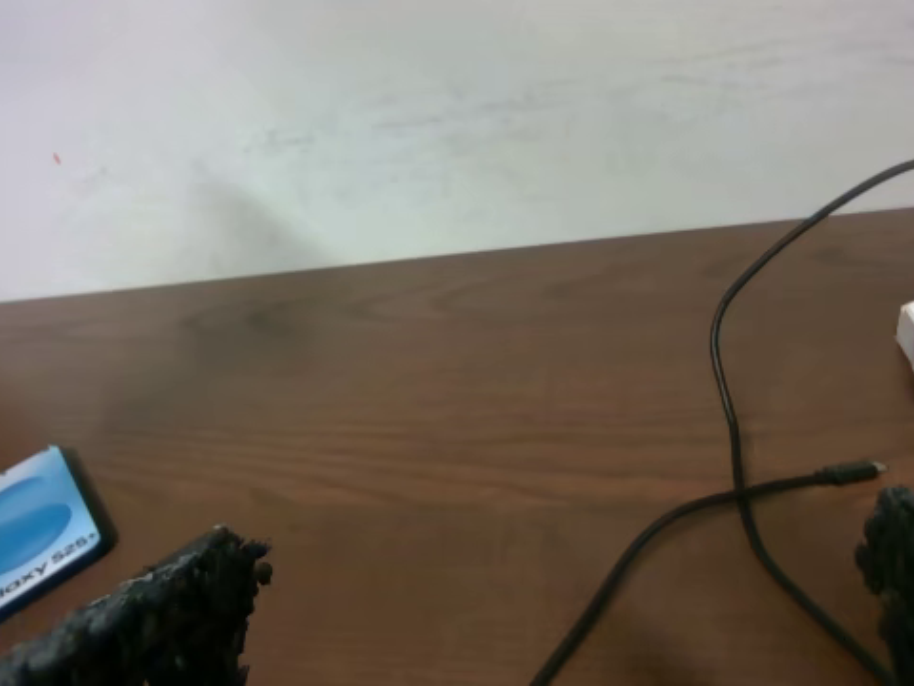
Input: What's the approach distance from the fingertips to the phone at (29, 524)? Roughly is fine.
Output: 22 centimeters.
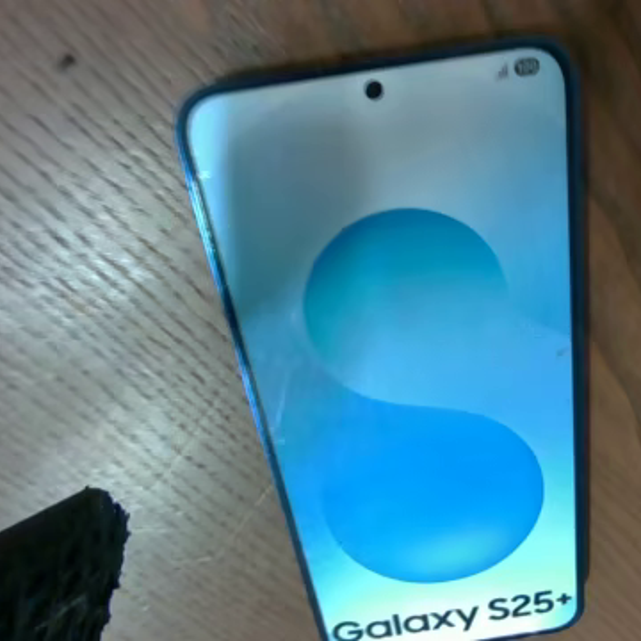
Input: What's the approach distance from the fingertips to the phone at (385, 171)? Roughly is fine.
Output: 5 centimeters.
